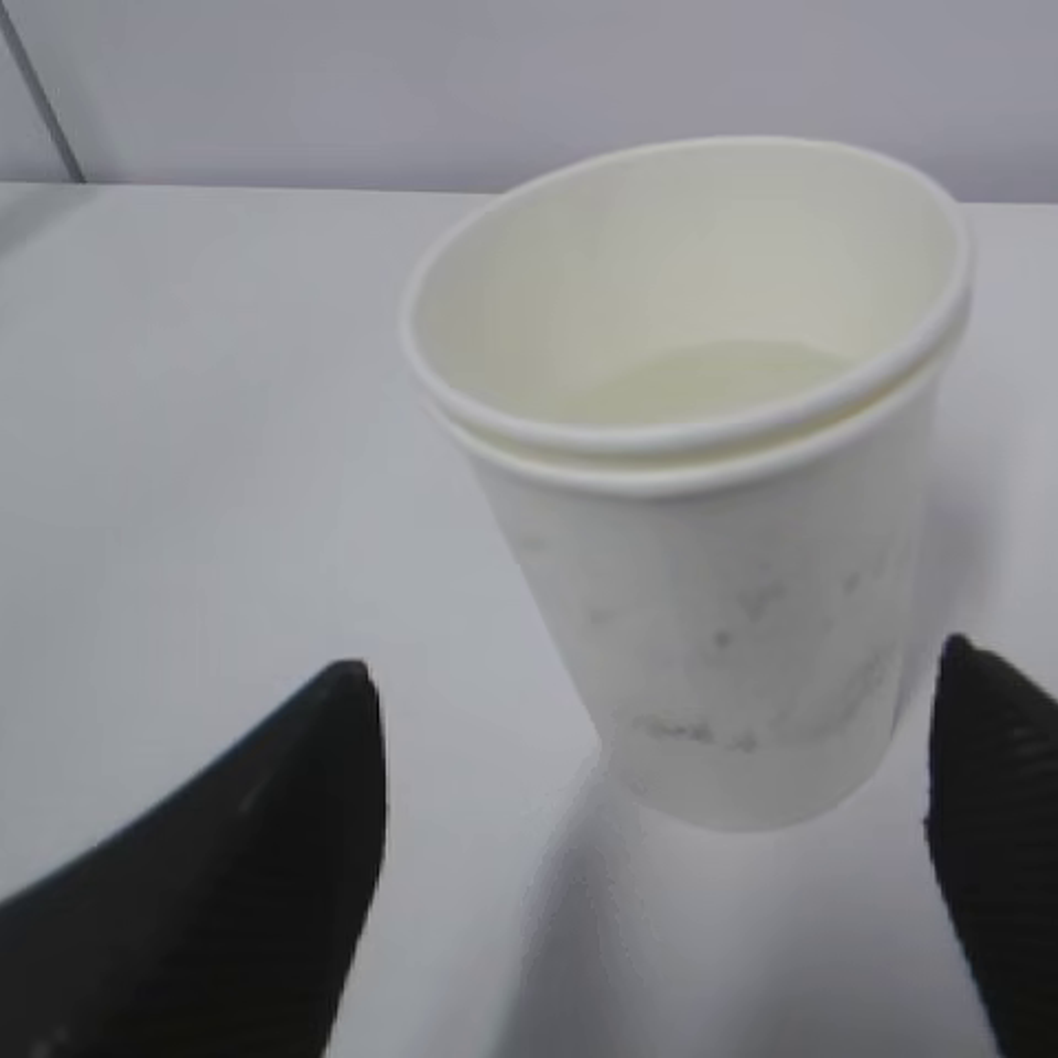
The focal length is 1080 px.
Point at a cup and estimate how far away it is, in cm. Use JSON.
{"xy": [695, 474], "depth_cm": 11.6}
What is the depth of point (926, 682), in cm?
19.2
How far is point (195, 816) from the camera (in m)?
0.085
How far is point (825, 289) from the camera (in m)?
0.171
